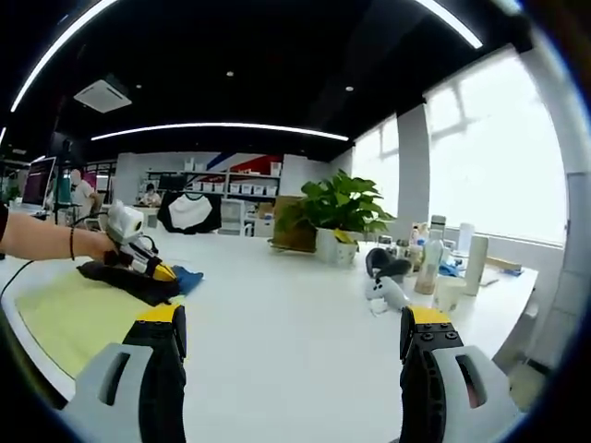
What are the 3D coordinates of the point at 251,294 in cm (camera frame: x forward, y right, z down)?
(39.6, -9.1, 16.1)

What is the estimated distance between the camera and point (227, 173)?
5076mm

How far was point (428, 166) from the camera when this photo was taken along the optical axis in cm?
191.7

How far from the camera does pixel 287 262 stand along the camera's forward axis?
68.7 cm

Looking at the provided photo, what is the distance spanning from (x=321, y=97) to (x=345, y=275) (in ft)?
9.799

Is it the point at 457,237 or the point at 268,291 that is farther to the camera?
the point at 457,237

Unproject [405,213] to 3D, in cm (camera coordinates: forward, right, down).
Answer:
(235.1, 153.6, -9.7)

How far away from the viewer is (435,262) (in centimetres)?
40.6

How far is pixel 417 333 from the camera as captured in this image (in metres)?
0.064

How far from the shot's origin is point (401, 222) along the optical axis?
244.3 centimetres

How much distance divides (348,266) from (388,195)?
262.2 cm

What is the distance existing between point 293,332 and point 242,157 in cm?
563.7

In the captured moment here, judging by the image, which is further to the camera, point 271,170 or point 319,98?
point 271,170

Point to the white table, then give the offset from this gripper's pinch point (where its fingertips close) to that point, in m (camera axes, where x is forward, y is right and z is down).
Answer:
[277,323], offset (0.166, -0.038, 0.117)

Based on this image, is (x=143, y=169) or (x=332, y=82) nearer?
(x=332, y=82)

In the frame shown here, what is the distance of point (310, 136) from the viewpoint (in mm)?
4526

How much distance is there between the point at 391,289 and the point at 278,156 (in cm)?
547.7

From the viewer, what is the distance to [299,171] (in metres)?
5.419
